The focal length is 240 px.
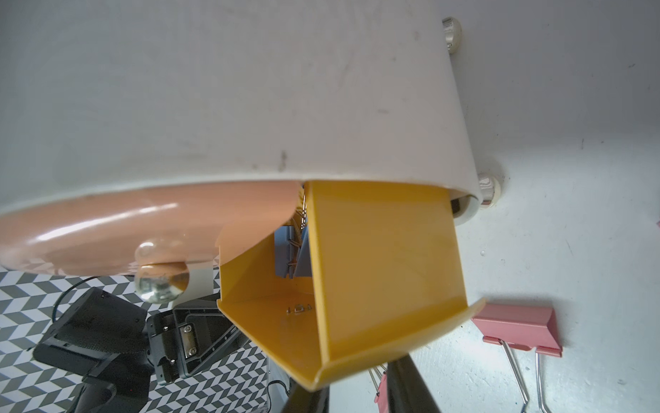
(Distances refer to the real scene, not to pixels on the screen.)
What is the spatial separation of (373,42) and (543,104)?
15.5cm

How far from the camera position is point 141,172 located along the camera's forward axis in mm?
45

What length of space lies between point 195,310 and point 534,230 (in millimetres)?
313

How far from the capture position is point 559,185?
0.145 meters

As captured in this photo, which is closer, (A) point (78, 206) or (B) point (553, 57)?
(A) point (78, 206)

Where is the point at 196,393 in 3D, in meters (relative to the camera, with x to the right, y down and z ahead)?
(-0.385, 0.504, 0.680)

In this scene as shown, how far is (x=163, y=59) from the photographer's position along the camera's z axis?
4.8 centimetres

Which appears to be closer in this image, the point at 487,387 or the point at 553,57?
the point at 553,57

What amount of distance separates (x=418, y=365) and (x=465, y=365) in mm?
52

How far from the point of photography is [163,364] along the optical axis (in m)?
0.239

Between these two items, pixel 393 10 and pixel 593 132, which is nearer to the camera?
pixel 393 10

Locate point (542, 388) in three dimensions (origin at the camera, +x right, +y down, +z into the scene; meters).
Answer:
(0.144, 0.116, 0.151)

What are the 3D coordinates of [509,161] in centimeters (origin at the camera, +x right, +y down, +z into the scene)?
(12.9, -3.0, 16.8)

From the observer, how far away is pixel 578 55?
13.9cm

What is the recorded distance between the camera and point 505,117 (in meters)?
0.169

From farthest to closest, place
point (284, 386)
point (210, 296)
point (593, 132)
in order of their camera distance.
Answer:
point (284, 386)
point (210, 296)
point (593, 132)

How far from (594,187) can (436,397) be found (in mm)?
206

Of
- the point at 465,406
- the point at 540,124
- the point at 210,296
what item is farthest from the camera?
the point at 210,296

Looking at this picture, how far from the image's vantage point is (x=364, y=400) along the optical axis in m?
0.305

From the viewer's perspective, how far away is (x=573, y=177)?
0.459 ft

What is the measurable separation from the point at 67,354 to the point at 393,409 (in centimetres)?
38.1

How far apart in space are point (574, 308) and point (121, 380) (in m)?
0.453

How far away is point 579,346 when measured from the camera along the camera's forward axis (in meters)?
0.136
